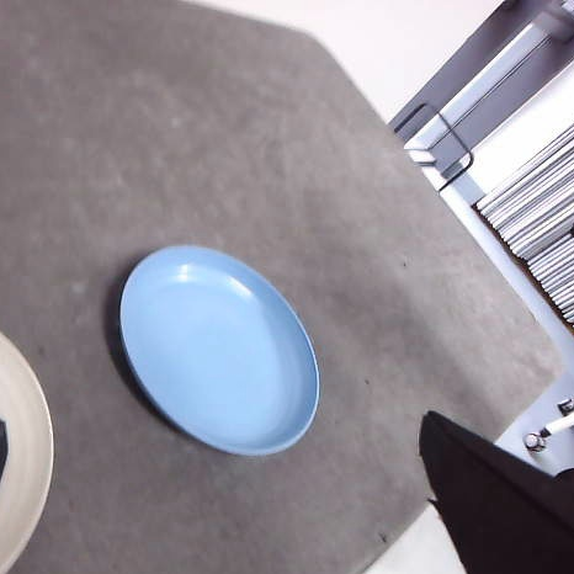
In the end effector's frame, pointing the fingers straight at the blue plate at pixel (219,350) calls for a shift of 0.2 centimeters right and 14.8 centimeters down.
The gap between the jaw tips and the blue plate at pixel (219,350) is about 37.3 centimeters.
